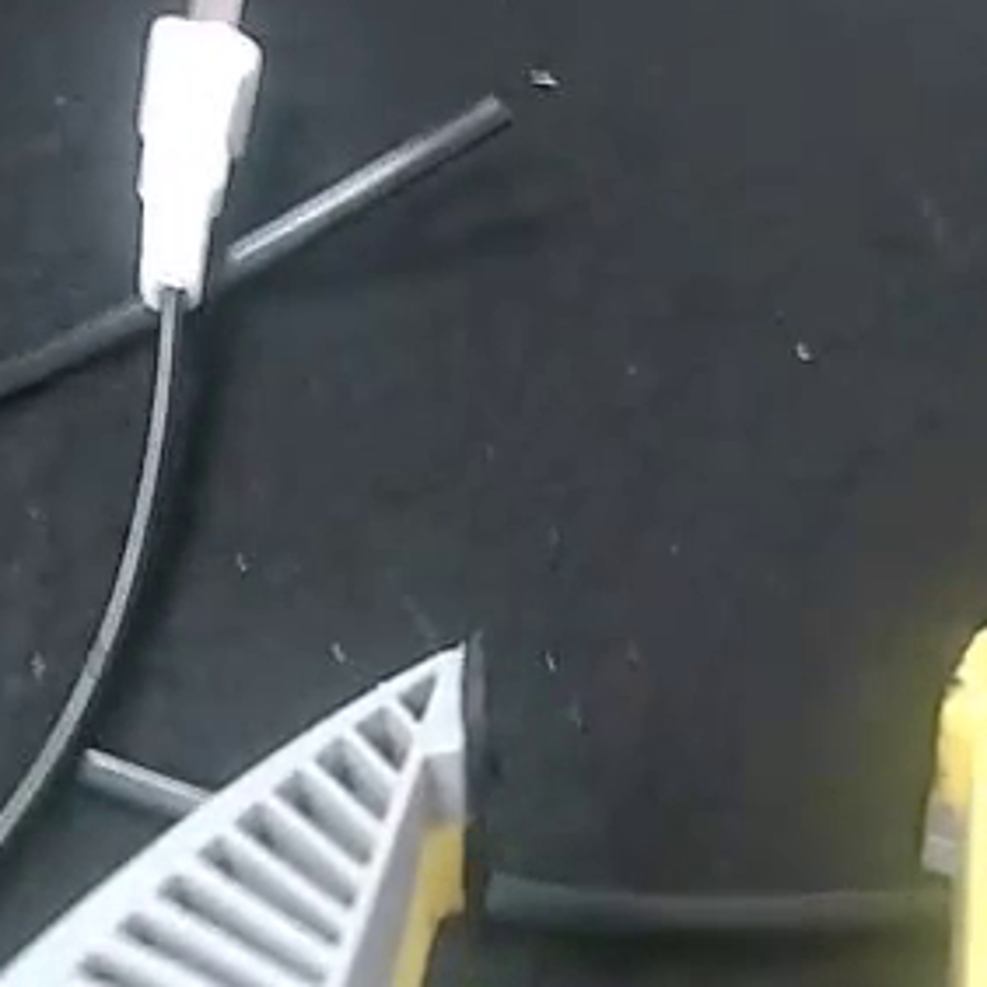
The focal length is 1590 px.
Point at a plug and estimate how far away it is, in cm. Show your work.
Location: (204, 61)
Edge pixels: (143, 134), (243, 147)
Size in the image = √((243 − 143)² + (147 − 134)²) = 101 px
Actual size ≈ 1.4 cm
Depth = focal length × actual size ÷ size in the image = 1590 × 1.4 ÷ 101 = 22.0 cm
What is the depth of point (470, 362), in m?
0.227
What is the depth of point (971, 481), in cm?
23.1
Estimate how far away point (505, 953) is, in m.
0.182
